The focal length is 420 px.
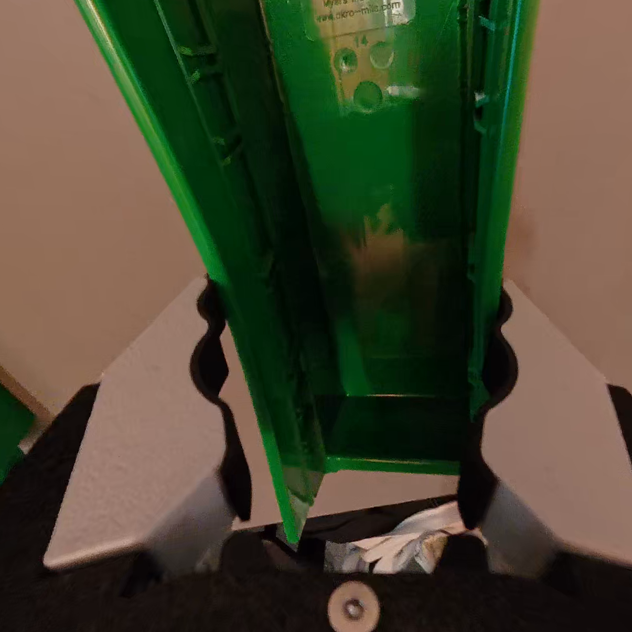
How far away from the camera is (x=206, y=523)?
7.0 cm

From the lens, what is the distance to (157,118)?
107 mm

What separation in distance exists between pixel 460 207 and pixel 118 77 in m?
0.126

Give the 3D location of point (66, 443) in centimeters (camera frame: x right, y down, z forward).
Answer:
(-4.4, 2.3, 8.0)

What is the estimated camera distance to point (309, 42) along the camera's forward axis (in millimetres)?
158

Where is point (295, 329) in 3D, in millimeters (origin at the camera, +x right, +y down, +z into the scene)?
(-7, 6, 181)

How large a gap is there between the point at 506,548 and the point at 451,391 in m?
0.165

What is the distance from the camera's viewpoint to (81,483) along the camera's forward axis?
0.238ft

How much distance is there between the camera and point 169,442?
0.078 m

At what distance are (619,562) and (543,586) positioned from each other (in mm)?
15

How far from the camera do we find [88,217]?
0.870 ft

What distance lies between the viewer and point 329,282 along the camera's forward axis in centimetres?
20.8

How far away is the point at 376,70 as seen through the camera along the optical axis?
0.512 ft

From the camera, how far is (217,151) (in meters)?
0.130

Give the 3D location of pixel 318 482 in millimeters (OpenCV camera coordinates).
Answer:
(3, 86, 218)
